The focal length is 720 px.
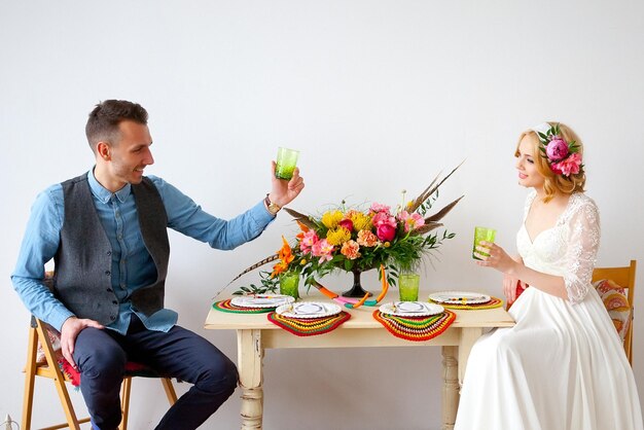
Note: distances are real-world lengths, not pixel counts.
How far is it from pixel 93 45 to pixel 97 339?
130 centimetres

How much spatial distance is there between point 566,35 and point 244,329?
1918 mm

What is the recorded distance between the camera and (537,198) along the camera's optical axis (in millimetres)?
2766

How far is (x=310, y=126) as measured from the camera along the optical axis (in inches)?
120

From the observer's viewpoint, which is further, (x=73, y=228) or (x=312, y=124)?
(x=312, y=124)

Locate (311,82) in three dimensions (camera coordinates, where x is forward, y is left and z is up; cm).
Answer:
(305, 5, 56)

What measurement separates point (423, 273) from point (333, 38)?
3.56 ft

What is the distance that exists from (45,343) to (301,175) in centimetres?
123

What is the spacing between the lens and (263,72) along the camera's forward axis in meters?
3.03

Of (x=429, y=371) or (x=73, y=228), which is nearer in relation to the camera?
(x=73, y=228)

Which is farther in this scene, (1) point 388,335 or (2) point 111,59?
(2) point 111,59

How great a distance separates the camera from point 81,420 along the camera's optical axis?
9.62 ft

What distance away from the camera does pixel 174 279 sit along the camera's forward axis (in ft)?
10.2

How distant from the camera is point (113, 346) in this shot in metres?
2.30

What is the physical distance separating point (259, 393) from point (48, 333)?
76cm

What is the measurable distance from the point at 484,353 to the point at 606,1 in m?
1.76

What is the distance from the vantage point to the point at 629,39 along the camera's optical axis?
3152 mm

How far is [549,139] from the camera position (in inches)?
100.0

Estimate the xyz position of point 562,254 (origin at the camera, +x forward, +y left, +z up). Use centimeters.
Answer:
(255, -85, -14)

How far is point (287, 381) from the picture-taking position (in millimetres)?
3172

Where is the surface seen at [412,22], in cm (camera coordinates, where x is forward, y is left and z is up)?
(307, -38, 82)
